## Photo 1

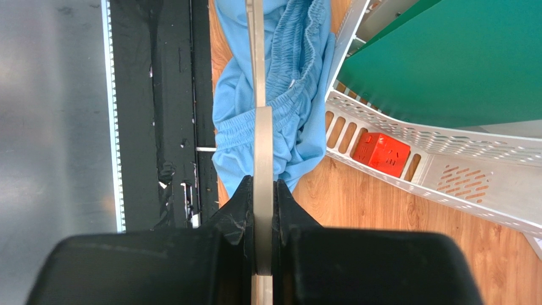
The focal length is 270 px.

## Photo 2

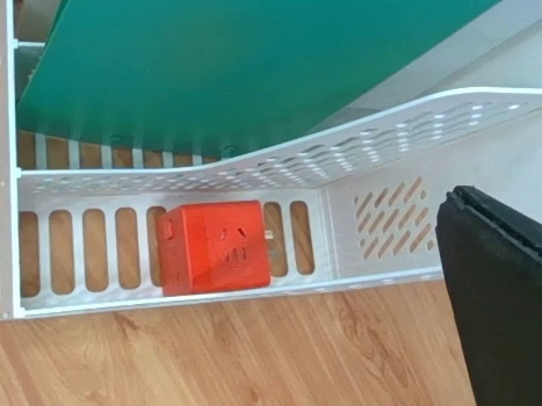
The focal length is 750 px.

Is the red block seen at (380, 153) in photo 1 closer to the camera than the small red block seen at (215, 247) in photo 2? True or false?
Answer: True
